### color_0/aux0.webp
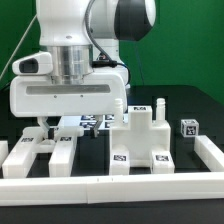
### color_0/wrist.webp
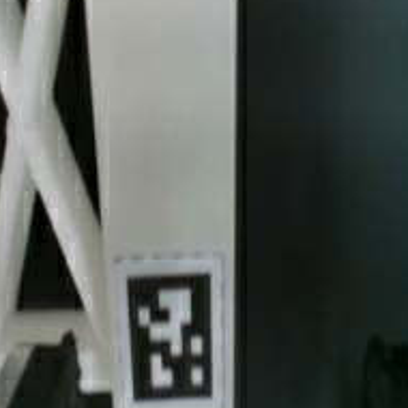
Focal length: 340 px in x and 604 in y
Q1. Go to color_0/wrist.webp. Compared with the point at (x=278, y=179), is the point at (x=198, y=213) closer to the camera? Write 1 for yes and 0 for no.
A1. 1

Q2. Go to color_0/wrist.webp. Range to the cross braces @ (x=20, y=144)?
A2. 0.082 m.

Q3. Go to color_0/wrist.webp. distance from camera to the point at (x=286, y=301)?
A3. 0.116 m.

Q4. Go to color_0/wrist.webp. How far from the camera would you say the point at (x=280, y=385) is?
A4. 0.122 m.

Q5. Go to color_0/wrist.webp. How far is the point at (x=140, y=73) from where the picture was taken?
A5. 0.070 m.

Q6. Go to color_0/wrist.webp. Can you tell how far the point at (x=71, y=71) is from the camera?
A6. 0.097 m.

